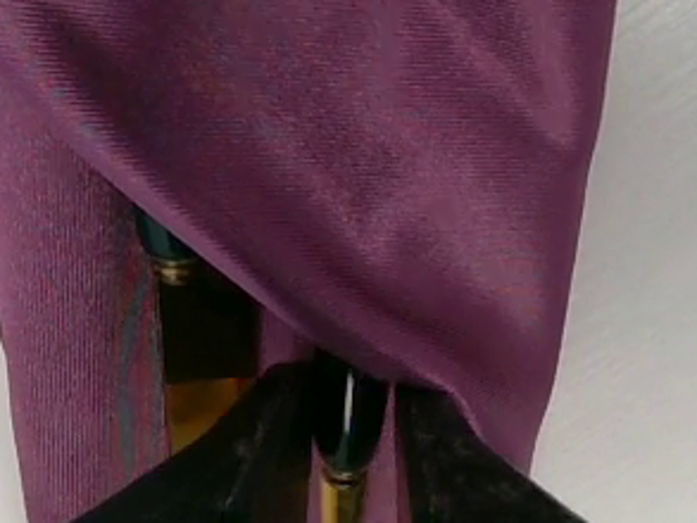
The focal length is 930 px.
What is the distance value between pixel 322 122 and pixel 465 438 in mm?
43

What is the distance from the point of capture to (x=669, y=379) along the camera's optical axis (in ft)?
0.56

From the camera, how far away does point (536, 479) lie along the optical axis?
18.0 cm

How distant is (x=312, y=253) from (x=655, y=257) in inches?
2.55

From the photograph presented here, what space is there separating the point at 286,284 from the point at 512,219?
1.30 inches

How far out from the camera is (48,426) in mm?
141

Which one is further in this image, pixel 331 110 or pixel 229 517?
pixel 331 110

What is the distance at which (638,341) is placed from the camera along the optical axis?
0.17 m

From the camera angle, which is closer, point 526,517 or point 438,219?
point 526,517

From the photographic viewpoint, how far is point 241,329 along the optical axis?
0.464ft

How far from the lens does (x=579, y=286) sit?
157mm

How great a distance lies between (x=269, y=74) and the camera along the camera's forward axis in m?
0.11

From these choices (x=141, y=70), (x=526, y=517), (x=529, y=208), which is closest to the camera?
(x=526, y=517)

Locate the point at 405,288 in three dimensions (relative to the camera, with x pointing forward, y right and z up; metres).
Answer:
(0.129, 0.008, -0.004)

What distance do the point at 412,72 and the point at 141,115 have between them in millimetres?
34

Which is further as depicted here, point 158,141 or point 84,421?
point 84,421

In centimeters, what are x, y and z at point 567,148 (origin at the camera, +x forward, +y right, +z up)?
(12.8, 3.0, 1.6)

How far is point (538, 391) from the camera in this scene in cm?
15.6

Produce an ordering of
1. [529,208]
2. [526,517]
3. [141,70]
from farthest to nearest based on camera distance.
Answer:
[529,208] > [141,70] > [526,517]

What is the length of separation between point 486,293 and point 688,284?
0.05 metres

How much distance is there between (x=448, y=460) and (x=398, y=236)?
36 millimetres

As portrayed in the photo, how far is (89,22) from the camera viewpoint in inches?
4.13

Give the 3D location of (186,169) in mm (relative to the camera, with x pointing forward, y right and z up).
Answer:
(116, -20, 11)
